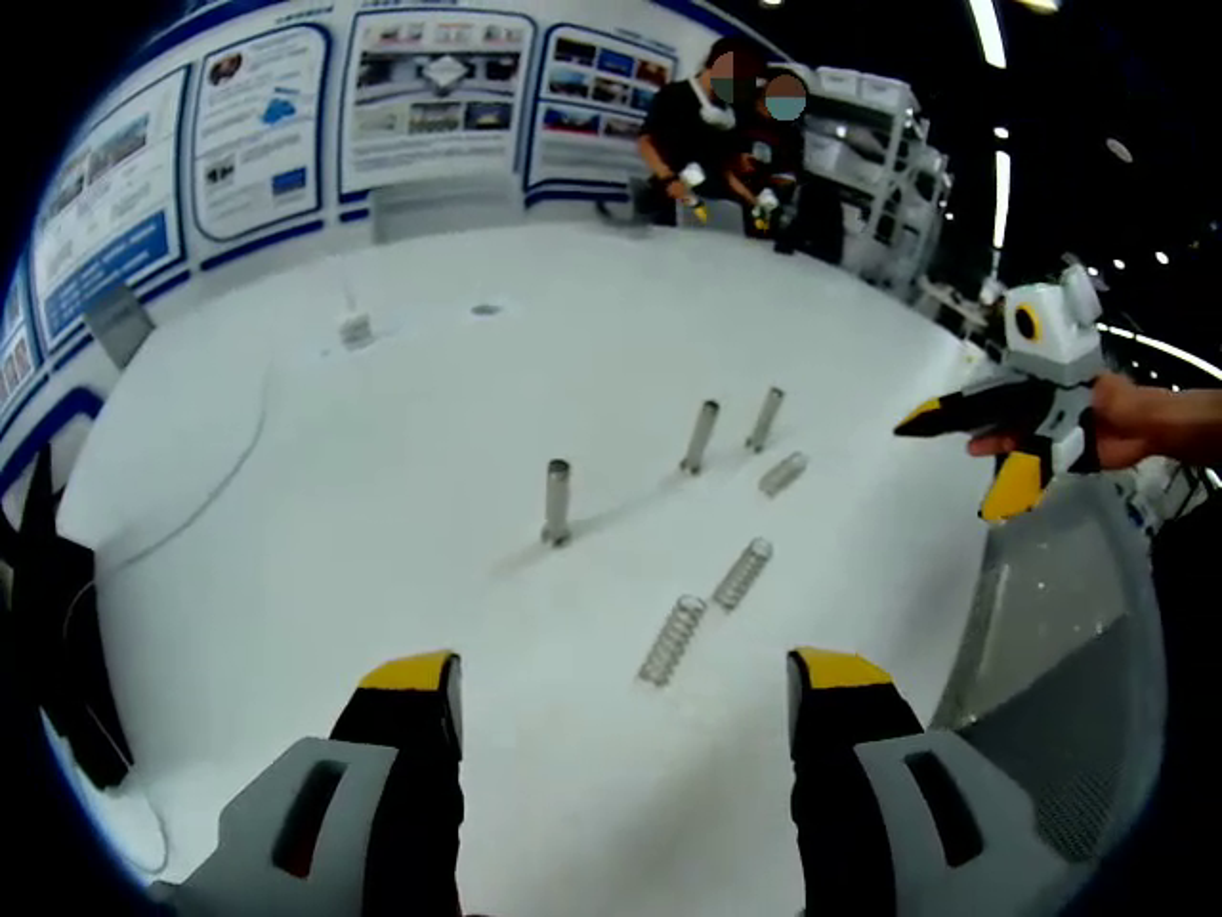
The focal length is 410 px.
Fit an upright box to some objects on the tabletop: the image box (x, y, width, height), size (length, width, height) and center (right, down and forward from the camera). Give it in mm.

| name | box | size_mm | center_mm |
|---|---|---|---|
| metal cylindrical rod | [542, 460, 29, 86] | [14, 10, 58] | [-28, 27, 216] |

